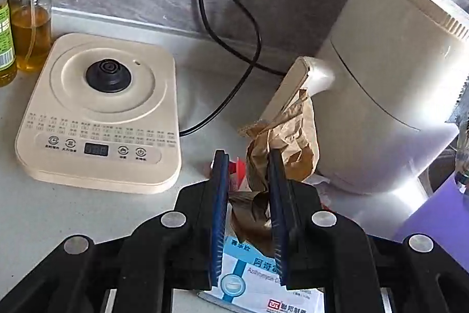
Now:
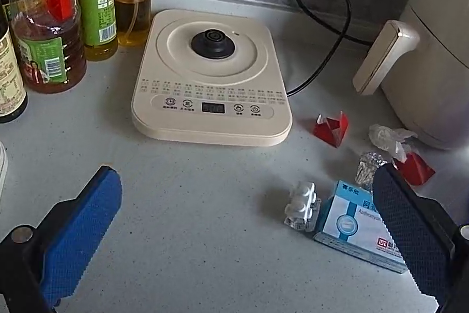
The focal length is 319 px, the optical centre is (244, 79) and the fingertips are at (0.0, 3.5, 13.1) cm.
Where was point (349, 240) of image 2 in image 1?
[235, 302]
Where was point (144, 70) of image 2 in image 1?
[33, 102]
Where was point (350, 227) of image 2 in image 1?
[236, 288]
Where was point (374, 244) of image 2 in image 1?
[263, 306]
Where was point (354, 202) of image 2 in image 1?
[244, 259]
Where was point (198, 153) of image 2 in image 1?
[82, 197]
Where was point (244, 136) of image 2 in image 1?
[125, 183]
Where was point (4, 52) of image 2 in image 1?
out of view
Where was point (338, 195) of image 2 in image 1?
[226, 252]
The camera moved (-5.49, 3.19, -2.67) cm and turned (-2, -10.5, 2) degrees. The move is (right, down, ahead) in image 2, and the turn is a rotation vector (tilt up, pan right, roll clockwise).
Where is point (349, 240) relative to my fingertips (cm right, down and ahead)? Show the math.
Same point in image 1: (235, 302)
Lens distortion: too large to triangulate
Estimated depth ≈ 24.6 cm
Right of the camera ≈ 9.3 cm
Down from the camera ≈ 14.3 cm
Offset = (right, down, depth) - fingertips = (9.3, 14.3, 24.6) - (0.0, 3.5, 13.1) = (9.3, 10.8, 11.5) cm
Would the fingertips close on that exact spot? no
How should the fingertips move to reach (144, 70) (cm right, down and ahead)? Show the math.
Same point in image 1: (33, 102)
Lens distortion: too large to triangulate
Estimated depth ≈ 34.8 cm
Right of the camera ≈ -11.4 cm
Down from the camera ≈ -1.1 cm
Offset = (right, down, depth) - fingertips = (-11.4, -1.1, 34.8) - (0.0, 3.5, 13.1) = (-11.4, -4.6, 21.7) cm
Would the fingertips close on that exact spot? no
